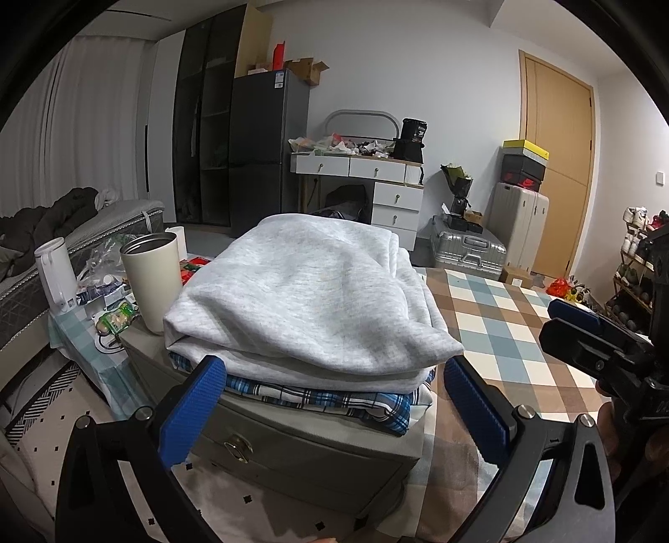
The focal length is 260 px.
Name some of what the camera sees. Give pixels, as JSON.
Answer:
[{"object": "blue plaid cloth", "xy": [334, 403]}, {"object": "checked bedspread", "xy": [514, 330]}, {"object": "grey cabinet", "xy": [292, 455]}]

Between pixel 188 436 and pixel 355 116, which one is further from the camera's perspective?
pixel 355 116

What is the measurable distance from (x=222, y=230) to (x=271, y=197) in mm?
593

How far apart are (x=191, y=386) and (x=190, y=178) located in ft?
7.948

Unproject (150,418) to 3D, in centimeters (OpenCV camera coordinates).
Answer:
(-5.4, 3.7, 5.4)

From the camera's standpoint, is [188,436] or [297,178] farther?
[297,178]

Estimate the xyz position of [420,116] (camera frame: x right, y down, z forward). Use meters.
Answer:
(0.639, -1.332, 1.581)

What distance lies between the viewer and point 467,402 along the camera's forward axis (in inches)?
2.94

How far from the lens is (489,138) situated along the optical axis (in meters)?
1.507

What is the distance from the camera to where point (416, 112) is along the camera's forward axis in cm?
157.2

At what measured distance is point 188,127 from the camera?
1.665 m

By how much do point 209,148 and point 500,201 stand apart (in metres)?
2.311

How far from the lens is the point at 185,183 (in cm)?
190.8

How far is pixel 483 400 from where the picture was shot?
6.6 centimetres

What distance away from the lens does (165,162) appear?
73.29 inches

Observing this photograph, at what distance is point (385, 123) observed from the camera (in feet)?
5.306

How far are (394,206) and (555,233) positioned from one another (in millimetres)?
1542

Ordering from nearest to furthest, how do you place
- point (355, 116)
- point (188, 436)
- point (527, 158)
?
1. point (188, 436)
2. point (527, 158)
3. point (355, 116)
